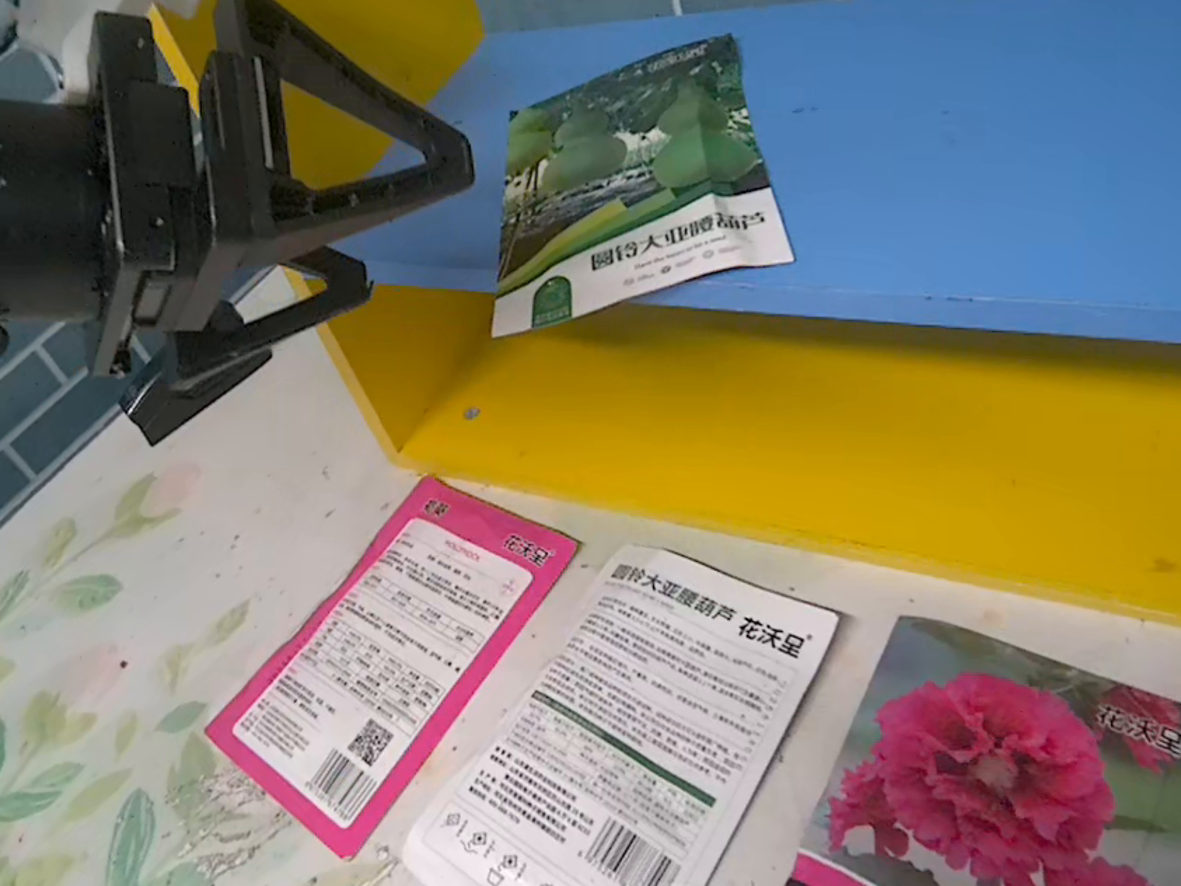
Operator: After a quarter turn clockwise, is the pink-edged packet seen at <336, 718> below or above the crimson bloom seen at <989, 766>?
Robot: Above
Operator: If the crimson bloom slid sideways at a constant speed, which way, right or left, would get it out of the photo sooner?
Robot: Right
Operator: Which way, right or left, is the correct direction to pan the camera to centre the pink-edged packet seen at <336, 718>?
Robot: Left
